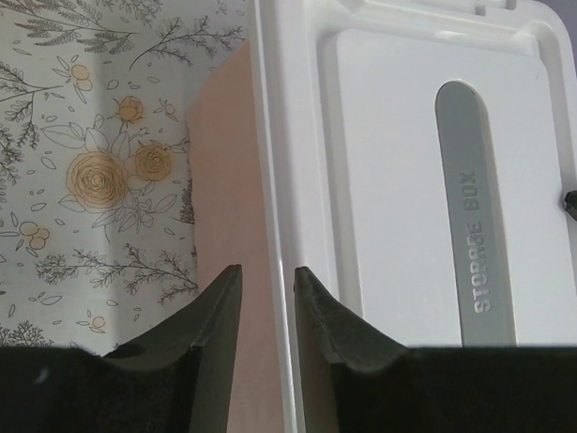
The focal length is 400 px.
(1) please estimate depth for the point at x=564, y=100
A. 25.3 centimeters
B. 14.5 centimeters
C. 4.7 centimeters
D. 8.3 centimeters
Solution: A. 25.3 centimeters
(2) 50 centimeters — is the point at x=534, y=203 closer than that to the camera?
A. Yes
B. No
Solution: A. Yes
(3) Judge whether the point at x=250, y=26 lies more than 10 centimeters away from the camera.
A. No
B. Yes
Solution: B. Yes
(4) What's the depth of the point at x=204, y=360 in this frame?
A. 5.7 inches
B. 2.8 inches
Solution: B. 2.8 inches
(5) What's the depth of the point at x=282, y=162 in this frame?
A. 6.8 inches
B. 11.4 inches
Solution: A. 6.8 inches
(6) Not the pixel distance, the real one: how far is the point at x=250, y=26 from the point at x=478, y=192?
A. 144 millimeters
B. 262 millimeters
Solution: A. 144 millimeters
